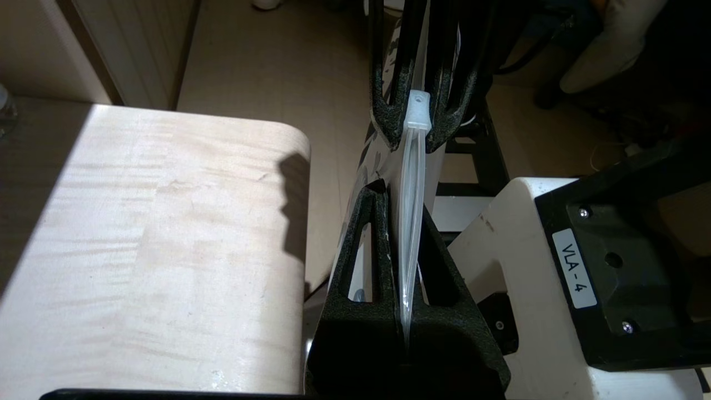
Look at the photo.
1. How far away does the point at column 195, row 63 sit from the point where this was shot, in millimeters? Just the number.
1384
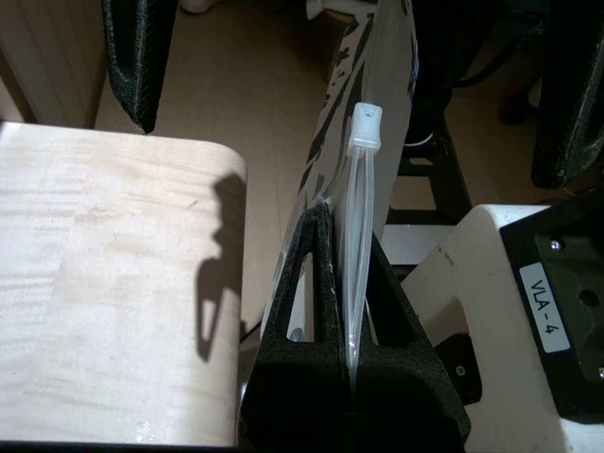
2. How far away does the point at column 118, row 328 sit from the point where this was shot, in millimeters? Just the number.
277
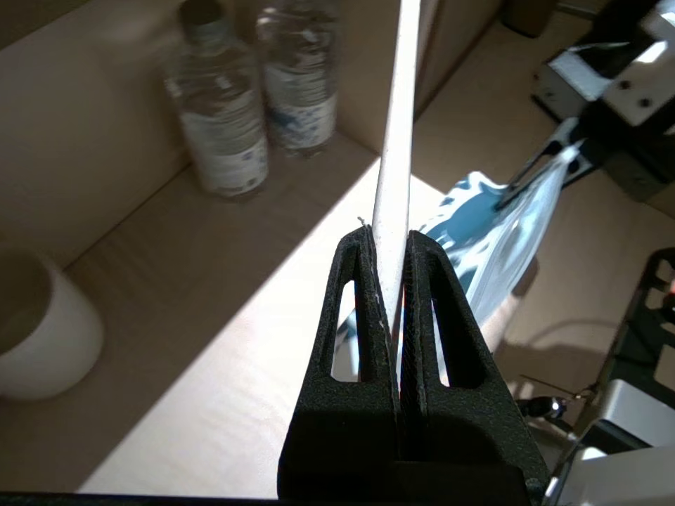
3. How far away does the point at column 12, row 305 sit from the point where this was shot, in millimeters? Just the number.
351
